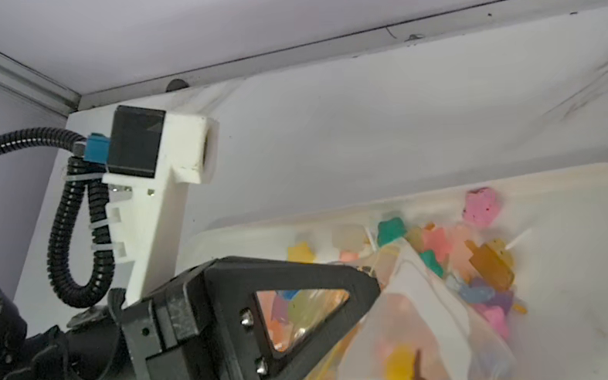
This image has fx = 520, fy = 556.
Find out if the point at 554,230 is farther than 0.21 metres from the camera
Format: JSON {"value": true}
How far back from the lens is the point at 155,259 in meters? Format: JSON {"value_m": 0.244}
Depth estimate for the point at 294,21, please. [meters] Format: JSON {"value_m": 0.472}
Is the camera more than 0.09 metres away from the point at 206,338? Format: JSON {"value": true}
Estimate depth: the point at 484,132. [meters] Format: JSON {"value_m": 0.363}
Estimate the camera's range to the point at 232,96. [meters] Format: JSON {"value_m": 0.521}
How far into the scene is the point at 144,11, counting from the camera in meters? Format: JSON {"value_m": 0.494}
